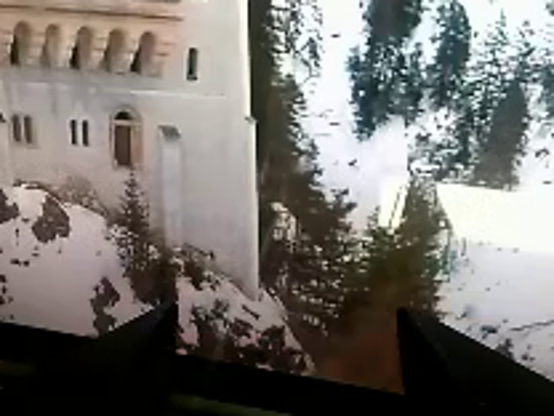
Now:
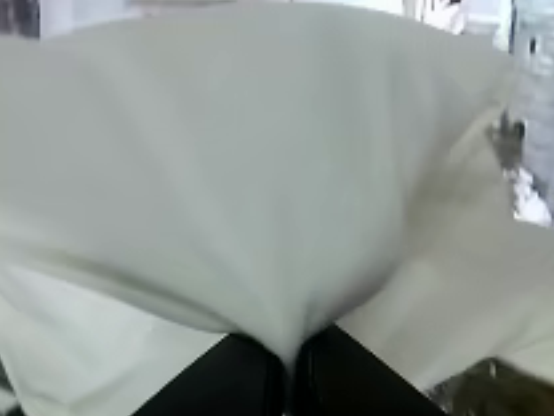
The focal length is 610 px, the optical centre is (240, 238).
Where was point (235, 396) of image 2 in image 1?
on the gripper
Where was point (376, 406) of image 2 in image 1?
on the gripper
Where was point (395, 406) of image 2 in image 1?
on the gripper
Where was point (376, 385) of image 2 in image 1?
on the gripper
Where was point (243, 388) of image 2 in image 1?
on the gripper
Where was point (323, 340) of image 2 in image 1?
on the gripper
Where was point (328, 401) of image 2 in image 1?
on the gripper
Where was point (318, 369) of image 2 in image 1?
on the gripper
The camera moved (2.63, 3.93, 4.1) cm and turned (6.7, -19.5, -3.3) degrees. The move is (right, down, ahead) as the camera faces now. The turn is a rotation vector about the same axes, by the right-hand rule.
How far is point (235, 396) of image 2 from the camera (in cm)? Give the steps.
In image 1: it moves with the camera, so can't triangulate
Depth ~ 11.4 cm
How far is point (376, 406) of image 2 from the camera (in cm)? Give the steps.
In image 1: it moves with the camera, so can't triangulate
Depth ~ 11.0 cm
